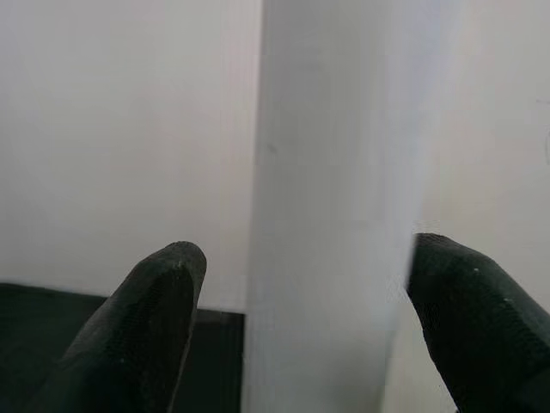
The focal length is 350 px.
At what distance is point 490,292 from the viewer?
6.8cm

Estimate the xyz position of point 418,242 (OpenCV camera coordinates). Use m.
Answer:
(0.036, 0.009, 0.090)

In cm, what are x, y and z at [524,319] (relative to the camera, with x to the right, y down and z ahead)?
(4.4, 2.0, 6.2)

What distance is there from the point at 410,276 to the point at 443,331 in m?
0.02

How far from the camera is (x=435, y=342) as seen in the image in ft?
0.26

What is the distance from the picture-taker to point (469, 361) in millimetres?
70

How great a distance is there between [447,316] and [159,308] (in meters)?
0.06

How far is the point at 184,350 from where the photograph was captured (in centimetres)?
8.0

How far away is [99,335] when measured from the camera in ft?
0.19

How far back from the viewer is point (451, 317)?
7.5 cm

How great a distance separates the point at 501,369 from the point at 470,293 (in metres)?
0.01

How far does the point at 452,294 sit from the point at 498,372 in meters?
0.02

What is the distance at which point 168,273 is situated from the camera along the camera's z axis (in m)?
0.08

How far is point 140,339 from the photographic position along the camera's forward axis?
0.203 ft

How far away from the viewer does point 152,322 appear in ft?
0.22

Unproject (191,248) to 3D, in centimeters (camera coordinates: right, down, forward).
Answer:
(-2.4, 1.2, 9.7)
